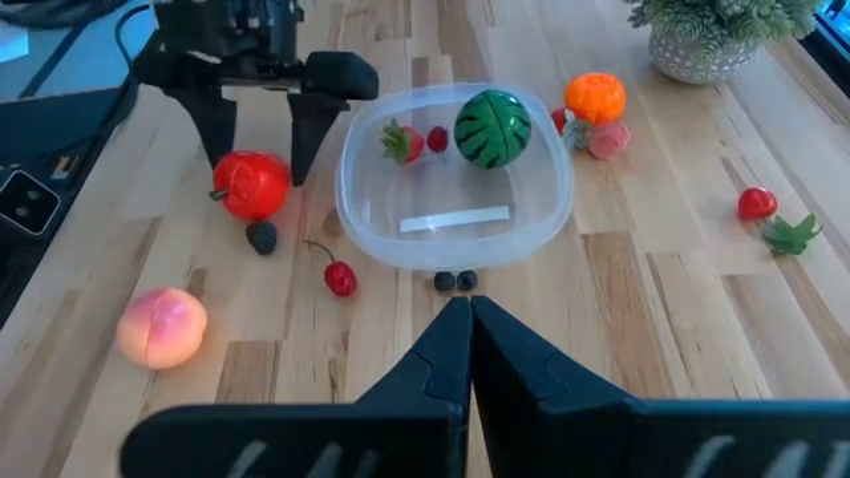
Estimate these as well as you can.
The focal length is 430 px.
(1) From the wrist camera view, how far is the green leaf from the fingertips? Reply in plain English.
Solution: I estimate 12.9 inches.
(2) Which way and how far, horizontally and vertically, to line the fingers up with the strawberry? Reply in plain English.
Solution: The offset is 1.7 inches left and 0.2 inches up.
(3) How far is it from the fingertips to the blackberry? Reply in plain English.
Solution: That's about 10.8 inches.
(4) What is the depth gap between the gripper fingertips and the strawberry, along the approach direction only? Reply in plain English.
Solution: 11.4 inches ahead.
(5) Along the approach vector, what's the offset from the TCP to the green striped melon ball? Reply in plain English.
Solution: 9.7 inches or so.
(6) how far left right up down to get on the green striped melon ball
Reply in plain English.
Solution: About 1.4 inches right and 0.8 inches up.
